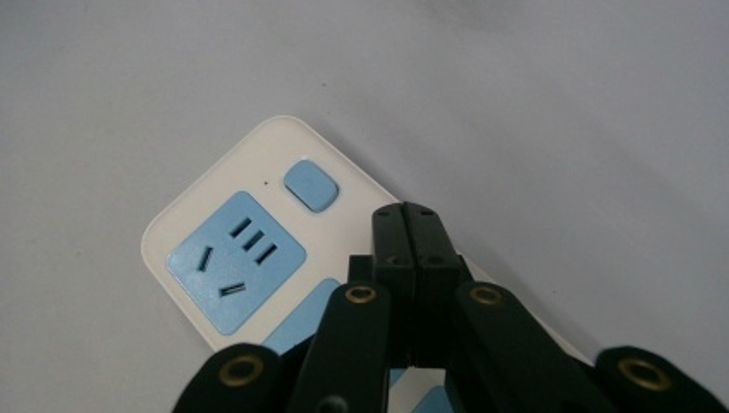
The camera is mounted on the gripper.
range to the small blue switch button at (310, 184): 11.8 centimetres
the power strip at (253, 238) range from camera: 11.5 centimetres
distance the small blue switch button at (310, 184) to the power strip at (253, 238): 2.4 centimetres
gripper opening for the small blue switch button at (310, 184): 1.1 centimetres
